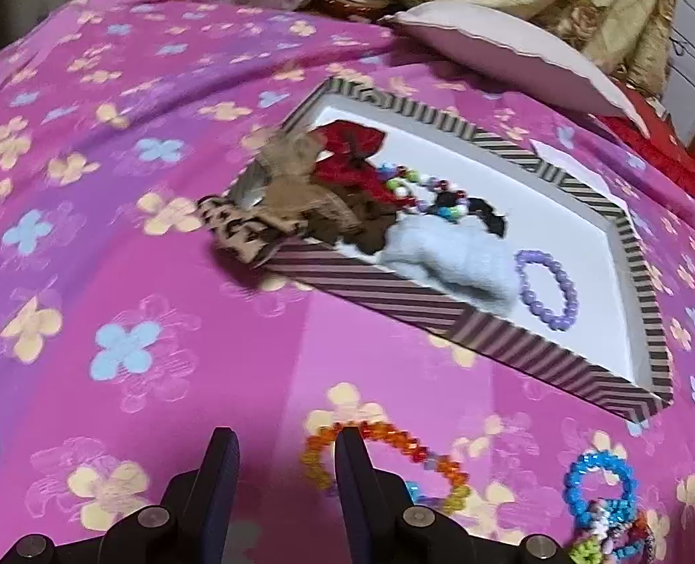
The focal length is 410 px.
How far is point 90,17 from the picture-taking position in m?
0.462

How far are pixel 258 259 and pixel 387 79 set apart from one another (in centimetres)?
35.4

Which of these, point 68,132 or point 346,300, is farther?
point 68,132

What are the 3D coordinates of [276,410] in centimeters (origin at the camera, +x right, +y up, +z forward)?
(-3.4, -6.2, 19.1)

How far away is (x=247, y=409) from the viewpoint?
0.187 metres

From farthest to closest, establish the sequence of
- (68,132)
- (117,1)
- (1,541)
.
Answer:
1. (117,1)
2. (68,132)
3. (1,541)

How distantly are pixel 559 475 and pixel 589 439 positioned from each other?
0.134 ft

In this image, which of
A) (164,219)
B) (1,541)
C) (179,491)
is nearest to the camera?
(179,491)

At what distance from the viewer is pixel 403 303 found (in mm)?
226

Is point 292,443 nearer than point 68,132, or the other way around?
point 292,443

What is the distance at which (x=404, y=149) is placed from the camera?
1.185ft

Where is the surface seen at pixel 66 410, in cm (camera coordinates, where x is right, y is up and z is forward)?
(-13.7, -6.0, 16.0)

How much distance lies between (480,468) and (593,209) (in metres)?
0.311

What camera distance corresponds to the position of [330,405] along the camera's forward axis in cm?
19.9

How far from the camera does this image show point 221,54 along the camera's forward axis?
0.444m

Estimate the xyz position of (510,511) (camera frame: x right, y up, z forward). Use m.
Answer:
(0.092, -0.118, 0.184)

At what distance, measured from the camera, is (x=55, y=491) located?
0.135m

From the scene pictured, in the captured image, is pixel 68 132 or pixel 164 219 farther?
pixel 68 132

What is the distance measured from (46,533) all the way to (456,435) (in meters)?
0.213

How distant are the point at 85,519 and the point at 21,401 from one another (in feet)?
0.238

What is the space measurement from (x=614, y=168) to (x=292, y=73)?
0.480 m

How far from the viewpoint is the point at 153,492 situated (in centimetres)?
15.0

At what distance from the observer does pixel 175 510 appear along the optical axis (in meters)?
0.072
